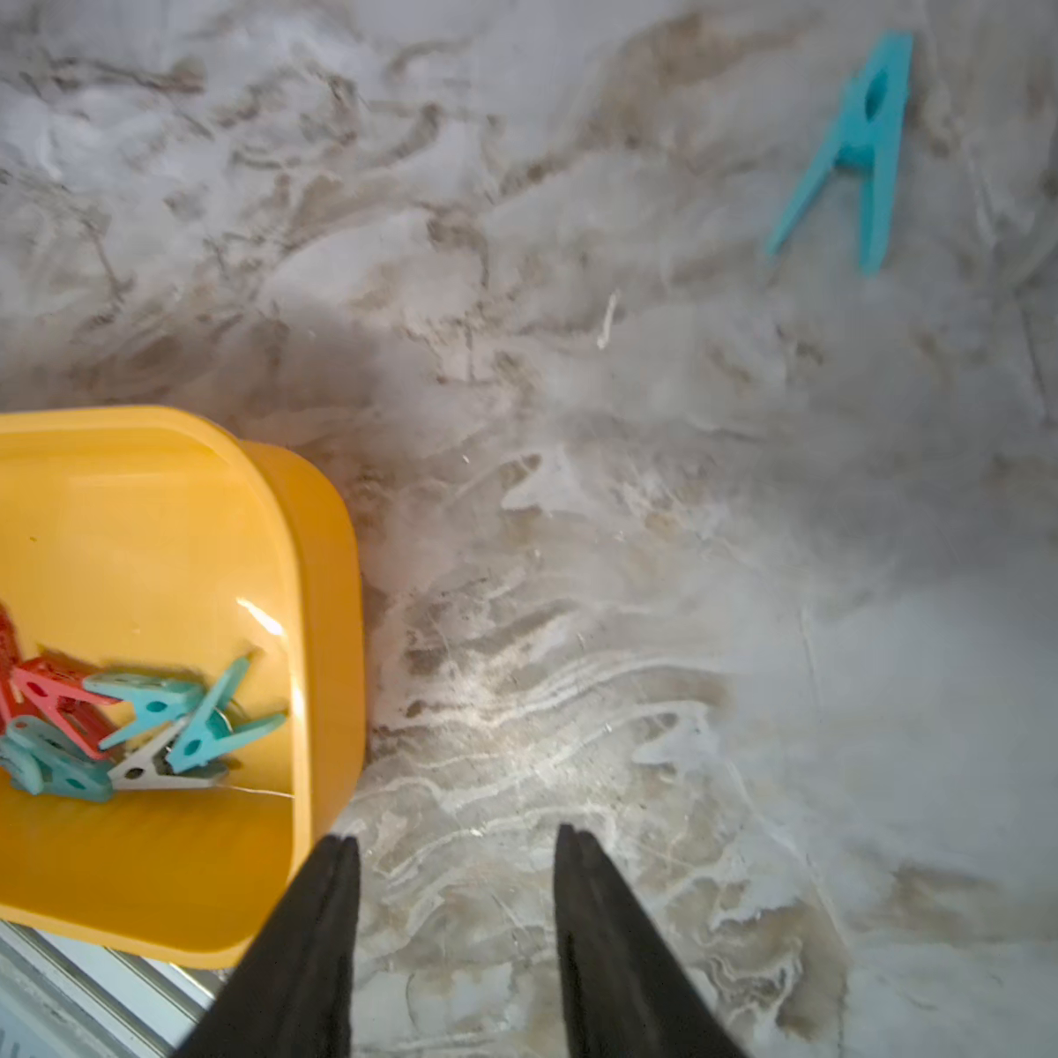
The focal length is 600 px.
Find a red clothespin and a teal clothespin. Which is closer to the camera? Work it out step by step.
Red clothespin: pixel (50, 681), depth ~ 26.4 cm
Teal clothespin: pixel (861, 145), depth ~ 16.2 cm
Depths: 16.2 < 26.4
Closer to the camera: teal clothespin
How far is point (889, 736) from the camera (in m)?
0.18
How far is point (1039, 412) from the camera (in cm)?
16.5
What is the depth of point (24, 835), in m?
0.25
